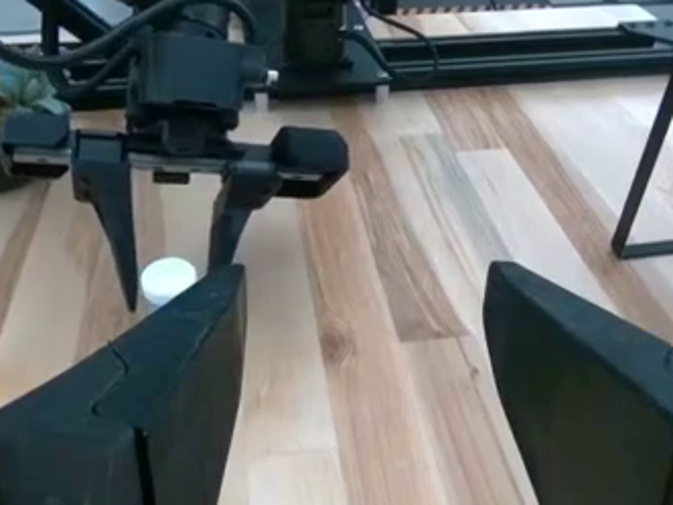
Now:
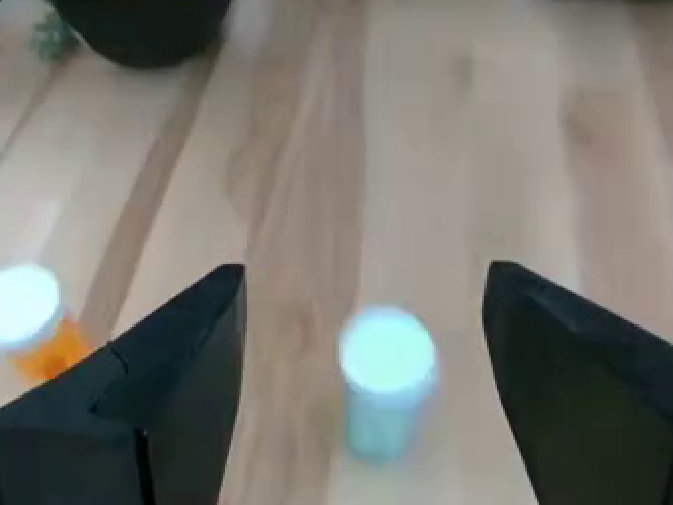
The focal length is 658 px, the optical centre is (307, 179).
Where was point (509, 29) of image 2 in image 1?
[255, 133]
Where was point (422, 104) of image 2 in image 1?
[200, 184]
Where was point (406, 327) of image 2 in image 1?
[178, 265]
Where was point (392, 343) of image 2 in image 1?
[170, 273]
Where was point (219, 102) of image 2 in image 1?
[57, 204]
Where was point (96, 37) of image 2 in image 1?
out of view
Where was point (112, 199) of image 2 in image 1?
out of view
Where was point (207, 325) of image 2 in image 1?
on the gripper
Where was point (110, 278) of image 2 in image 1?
out of view
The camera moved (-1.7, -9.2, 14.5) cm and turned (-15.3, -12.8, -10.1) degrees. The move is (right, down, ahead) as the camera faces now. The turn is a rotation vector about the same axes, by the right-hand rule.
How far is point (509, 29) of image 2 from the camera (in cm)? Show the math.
Match in image 1: (255, 133)
Lens distortion: small
Without the rotation = (255, 133) rotated by (15.3, 12.8, 10.1) degrees = (430, -48)
Parallax in x = 430 - 509 = -79 px
Pixels from centre = 430 - 307 = 123 px
Depth = (focal length * move right - pixels from centre * move ahead) / parallax = (658 * (-1.7) - 123 * 14.5) / (-79) = (-1118.6 - 1783.5) / (-79) = -2902.1 / (-79) = 36.7 cm
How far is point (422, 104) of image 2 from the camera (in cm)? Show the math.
Match in image 1: (200, 184)
Lens distortion: small
Without the rotation = (200, 184) rotated by (15.3, 12.8, 10.1) degrees = (364, -1)
Parallax in y = -1 - 104 = -105 px
Pixels from centre = -1 - 179 = -180 px
Depth = (focal length * move down - pixels from centre * move ahead) / parallax = (658 * (-9.2) - (-180) * 14.5) / (-105) = (-6053.6 - (-2610)) / (-105) = -3443.6 / (-105) = 32.8 cm
